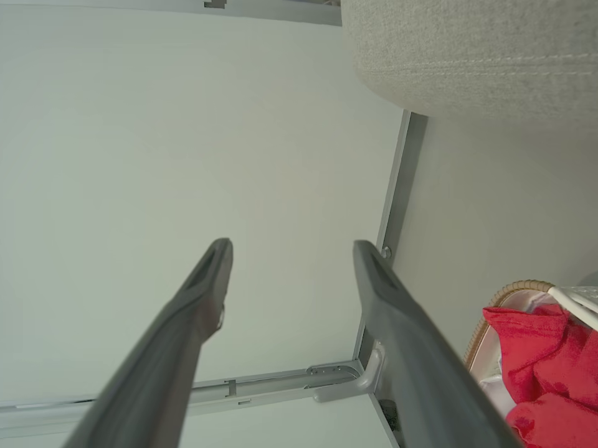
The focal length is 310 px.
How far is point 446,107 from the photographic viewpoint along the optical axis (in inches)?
10.51

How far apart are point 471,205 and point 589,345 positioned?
1.168 feet

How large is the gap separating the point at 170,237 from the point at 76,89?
34.4 centimetres

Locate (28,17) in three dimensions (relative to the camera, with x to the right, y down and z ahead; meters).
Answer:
(-0.458, -0.351, 0.467)

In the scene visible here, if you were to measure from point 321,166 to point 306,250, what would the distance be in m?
0.223

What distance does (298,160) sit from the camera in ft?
2.251

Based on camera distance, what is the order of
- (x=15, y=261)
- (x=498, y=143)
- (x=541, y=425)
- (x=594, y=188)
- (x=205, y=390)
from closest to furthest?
(x=541, y=425) < (x=594, y=188) < (x=498, y=143) < (x=15, y=261) < (x=205, y=390)

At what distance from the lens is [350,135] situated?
27.04 inches

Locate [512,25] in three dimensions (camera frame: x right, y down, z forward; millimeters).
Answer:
(108, -100, 154)

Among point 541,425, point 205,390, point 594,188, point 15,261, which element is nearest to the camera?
point 541,425

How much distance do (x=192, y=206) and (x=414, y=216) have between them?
1.807 feet

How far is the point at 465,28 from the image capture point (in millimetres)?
182

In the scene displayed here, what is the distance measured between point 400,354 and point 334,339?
956 millimetres

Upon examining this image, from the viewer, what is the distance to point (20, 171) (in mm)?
561

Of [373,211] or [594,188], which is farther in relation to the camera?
[373,211]

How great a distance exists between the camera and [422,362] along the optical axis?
0.067 meters

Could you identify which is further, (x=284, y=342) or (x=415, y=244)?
(x=284, y=342)

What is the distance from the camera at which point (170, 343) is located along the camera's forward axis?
7.1 cm

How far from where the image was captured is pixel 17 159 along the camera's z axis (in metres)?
0.551

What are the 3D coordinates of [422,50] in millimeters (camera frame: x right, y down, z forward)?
(91, -129, 228)

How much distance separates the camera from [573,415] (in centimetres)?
30.8

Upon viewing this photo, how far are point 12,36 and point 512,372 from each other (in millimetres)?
918

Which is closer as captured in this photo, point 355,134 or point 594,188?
point 594,188
